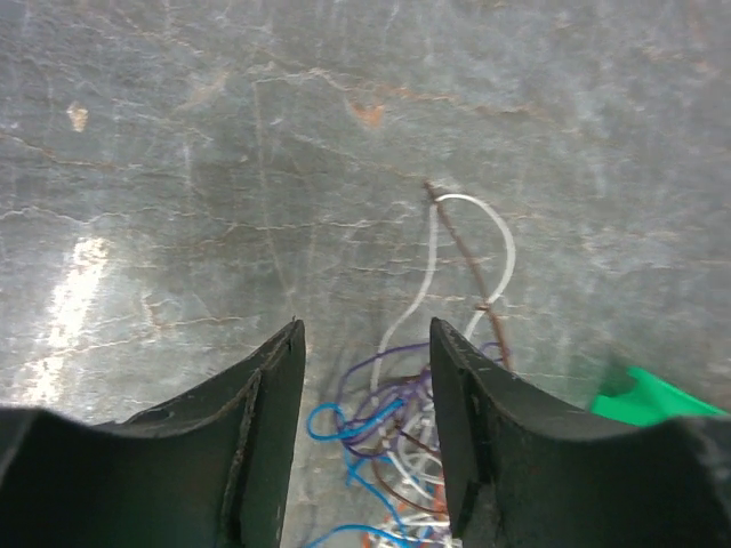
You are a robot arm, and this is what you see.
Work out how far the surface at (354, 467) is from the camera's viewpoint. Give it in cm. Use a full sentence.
The surface at (354, 467) lies at roughly 23.8 cm from the camera.
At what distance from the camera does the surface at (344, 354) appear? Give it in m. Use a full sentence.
Along the camera's viewing axis, the surface at (344, 354) is 0.230 m out.
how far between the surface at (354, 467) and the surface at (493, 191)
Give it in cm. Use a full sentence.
The surface at (354, 467) and the surface at (493, 191) are 17.3 cm apart.
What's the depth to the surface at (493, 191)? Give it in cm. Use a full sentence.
In this image, the depth of the surface at (493, 191) is roughly 26.1 cm.
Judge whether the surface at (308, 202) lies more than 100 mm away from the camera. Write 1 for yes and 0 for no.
1
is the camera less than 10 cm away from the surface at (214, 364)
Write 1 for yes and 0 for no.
0
